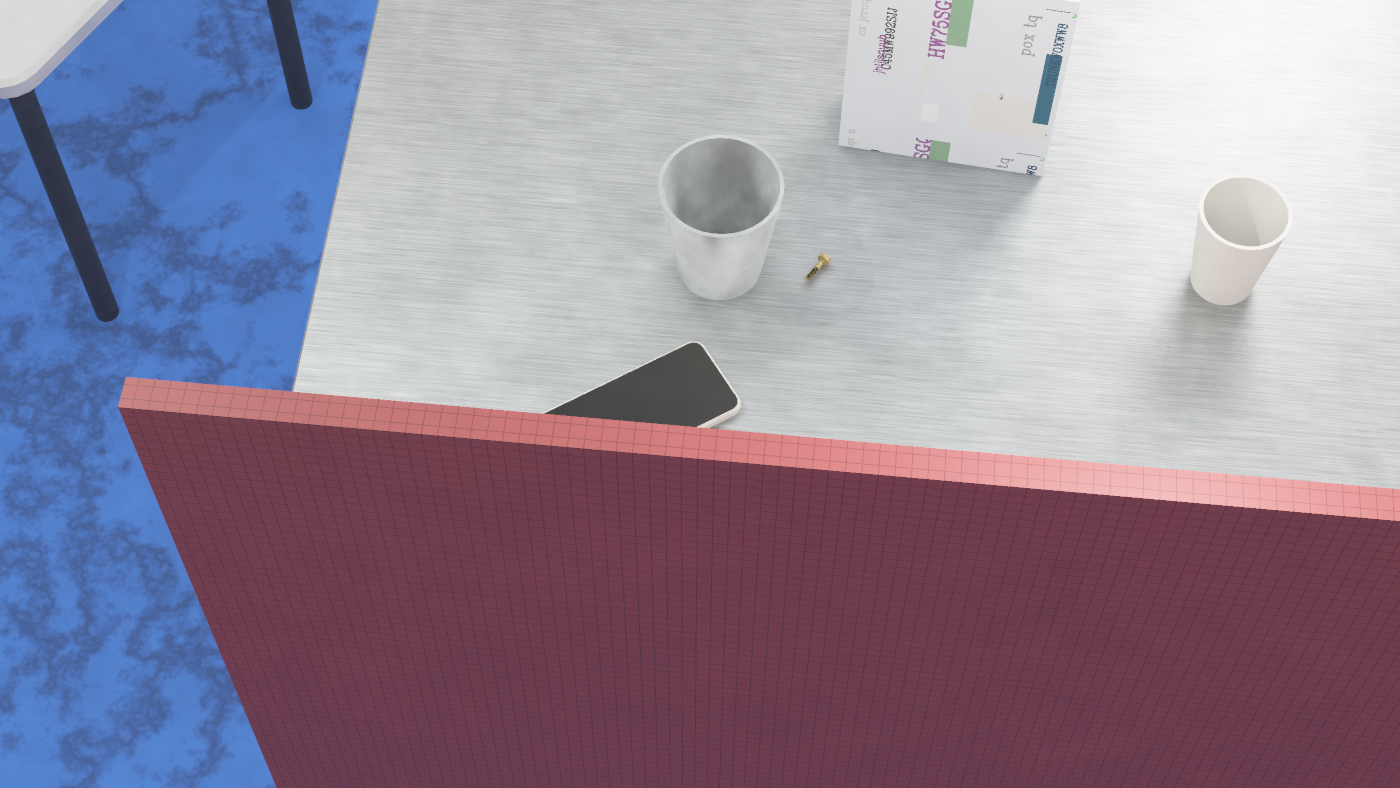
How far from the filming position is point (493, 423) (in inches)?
50.77

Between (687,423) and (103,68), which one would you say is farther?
(103,68)

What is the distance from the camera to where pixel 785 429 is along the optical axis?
5.459ft

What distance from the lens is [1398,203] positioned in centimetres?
177.0

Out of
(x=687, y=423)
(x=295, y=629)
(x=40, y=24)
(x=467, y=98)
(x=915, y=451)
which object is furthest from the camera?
(x=40, y=24)

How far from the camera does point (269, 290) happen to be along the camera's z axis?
2782 millimetres

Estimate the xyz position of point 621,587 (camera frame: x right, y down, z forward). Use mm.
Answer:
(-49, 120, 1428)

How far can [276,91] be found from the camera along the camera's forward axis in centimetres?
293.7

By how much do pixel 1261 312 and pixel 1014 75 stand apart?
0.258 m

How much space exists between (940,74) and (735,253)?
20.8 cm

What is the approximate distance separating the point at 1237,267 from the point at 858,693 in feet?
1.403

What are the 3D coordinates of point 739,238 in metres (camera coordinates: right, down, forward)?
(0.028, -0.110, 1.633)

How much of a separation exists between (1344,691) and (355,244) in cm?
78.8

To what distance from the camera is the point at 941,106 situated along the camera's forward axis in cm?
173.1

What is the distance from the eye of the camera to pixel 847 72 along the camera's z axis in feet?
5.633

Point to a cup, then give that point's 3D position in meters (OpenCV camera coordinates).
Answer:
(720, 203), at (0.015, -0.143, 1.725)

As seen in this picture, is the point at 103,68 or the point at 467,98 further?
the point at 103,68

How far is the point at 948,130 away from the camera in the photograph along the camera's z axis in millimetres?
1753
